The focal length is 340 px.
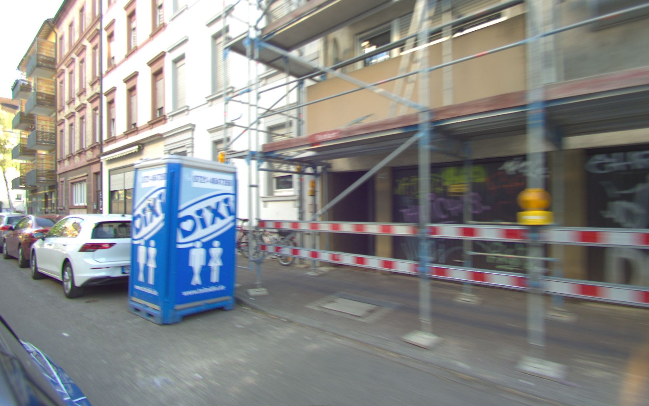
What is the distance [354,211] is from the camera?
8.18 metres

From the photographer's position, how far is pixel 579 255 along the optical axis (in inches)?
183

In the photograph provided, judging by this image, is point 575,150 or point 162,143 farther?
point 162,143

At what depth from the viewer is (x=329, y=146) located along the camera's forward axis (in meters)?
5.62

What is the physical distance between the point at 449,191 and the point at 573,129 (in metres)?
1.94

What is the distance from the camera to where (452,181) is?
5905mm

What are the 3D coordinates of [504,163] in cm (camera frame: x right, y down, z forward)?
(294, -60, 537)

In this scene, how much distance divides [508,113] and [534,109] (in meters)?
0.24

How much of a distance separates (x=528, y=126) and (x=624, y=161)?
4.72ft

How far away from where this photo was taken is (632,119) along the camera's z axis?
3.88m

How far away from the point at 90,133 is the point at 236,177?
18923mm

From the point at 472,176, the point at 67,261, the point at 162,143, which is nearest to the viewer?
the point at 472,176

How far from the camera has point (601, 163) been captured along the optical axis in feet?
15.1

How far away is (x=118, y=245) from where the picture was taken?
5.87 m

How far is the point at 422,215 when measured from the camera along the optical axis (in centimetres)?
626

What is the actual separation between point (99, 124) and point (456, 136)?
19965mm

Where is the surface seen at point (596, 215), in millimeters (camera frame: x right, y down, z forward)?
(3798, 174, 4617)

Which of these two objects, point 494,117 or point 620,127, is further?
point 620,127

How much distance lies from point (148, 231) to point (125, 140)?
13432mm

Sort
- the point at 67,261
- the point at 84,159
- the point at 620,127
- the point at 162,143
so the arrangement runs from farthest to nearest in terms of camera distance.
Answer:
the point at 84,159
the point at 162,143
the point at 67,261
the point at 620,127

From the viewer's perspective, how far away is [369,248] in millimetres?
8594

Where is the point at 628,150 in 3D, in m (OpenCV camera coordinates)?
(4.07, -0.65, 4.44)
